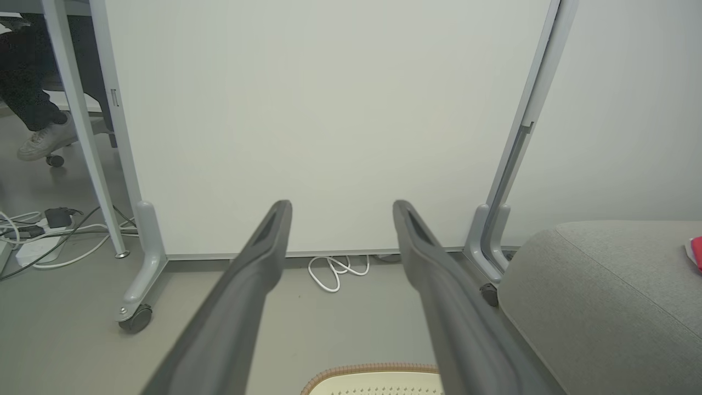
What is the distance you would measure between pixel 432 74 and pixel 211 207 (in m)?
0.656

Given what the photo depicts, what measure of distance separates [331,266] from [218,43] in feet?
2.215

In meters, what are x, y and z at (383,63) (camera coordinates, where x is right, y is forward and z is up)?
(0.072, 0.622, 0.290)

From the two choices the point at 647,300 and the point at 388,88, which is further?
the point at 388,88

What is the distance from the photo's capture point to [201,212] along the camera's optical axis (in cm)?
70.2

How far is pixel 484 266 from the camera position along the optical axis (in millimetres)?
845

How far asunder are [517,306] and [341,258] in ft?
1.719

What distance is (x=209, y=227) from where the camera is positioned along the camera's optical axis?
2.374 ft

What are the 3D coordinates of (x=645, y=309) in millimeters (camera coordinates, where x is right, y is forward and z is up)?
(426, 363, -177)

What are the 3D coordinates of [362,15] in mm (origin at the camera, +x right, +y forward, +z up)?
(22, 572, 373)

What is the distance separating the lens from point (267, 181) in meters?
0.695

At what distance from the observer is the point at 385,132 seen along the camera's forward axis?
2.271 ft

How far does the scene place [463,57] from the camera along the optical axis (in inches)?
25.40

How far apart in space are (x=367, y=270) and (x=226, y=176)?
0.513m

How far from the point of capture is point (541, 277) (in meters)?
0.526

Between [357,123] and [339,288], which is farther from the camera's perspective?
[339,288]

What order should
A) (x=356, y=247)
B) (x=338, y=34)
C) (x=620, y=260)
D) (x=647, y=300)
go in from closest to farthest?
(x=647, y=300) → (x=620, y=260) → (x=338, y=34) → (x=356, y=247)

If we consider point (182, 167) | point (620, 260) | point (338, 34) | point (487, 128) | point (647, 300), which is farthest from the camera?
point (487, 128)

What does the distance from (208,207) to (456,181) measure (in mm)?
699

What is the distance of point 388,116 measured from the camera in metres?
0.676

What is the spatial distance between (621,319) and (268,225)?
55.3 cm

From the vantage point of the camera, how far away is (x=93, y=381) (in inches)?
19.43
